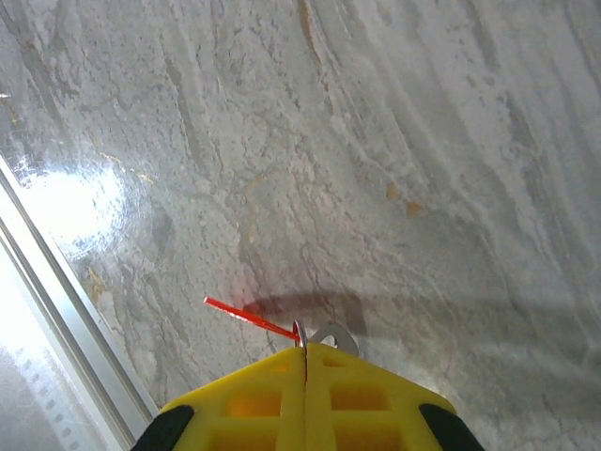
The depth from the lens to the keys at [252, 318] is 14.0 cm.
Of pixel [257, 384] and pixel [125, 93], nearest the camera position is pixel [257, 384].
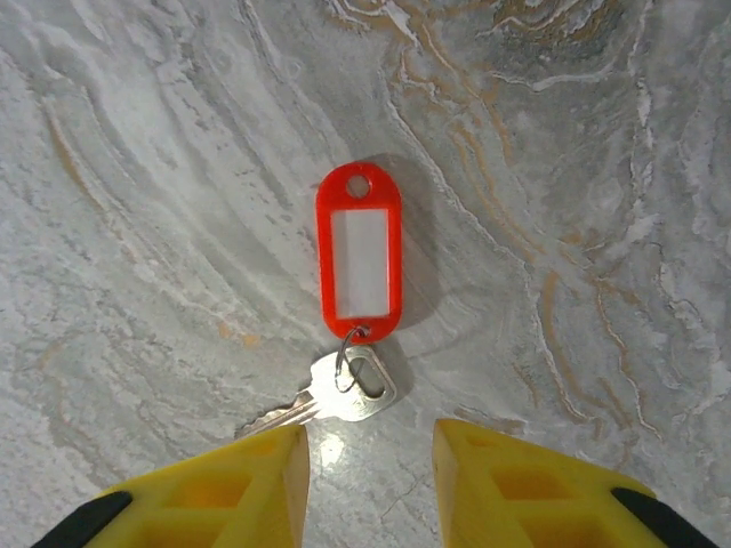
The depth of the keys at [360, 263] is 12.0 cm.
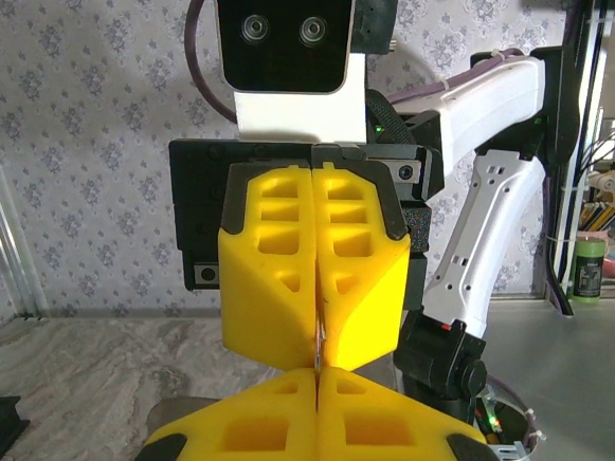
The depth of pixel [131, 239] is 80.2 cm.
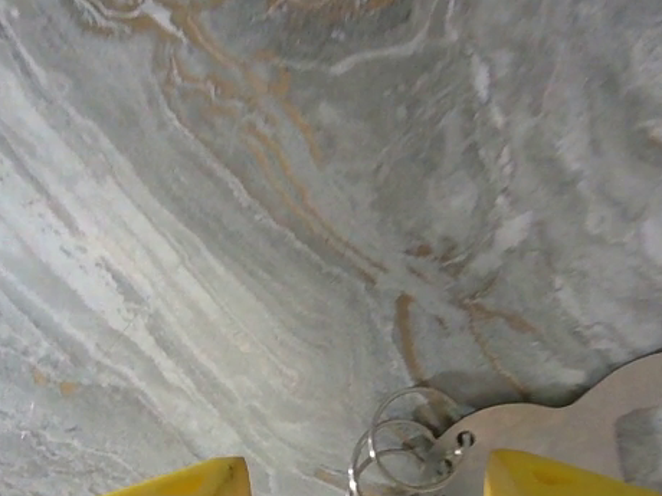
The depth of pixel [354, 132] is 11.7 cm.
